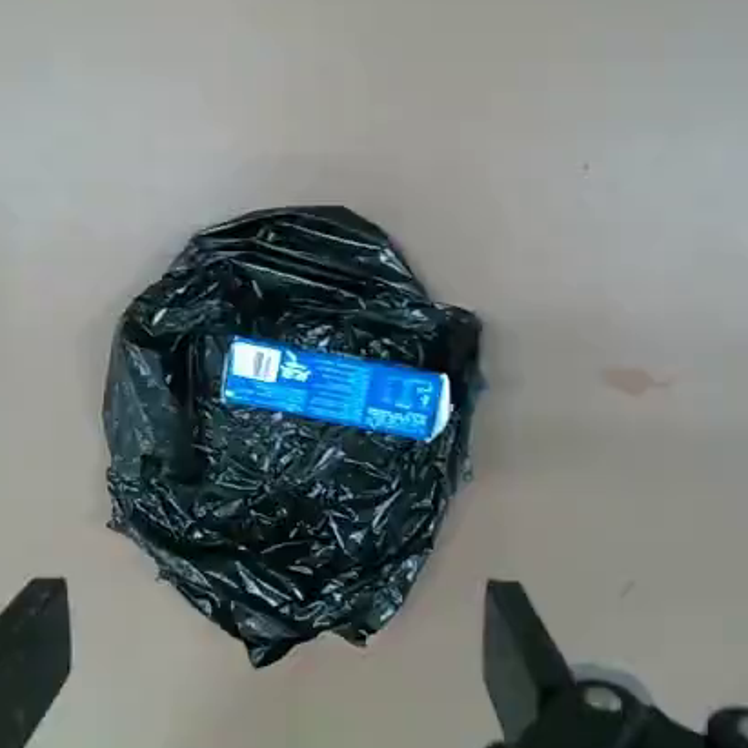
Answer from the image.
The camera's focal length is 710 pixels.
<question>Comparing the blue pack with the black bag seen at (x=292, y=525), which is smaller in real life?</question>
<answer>blue pack</answer>
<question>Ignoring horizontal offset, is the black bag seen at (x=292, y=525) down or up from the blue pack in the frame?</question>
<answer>down</answer>
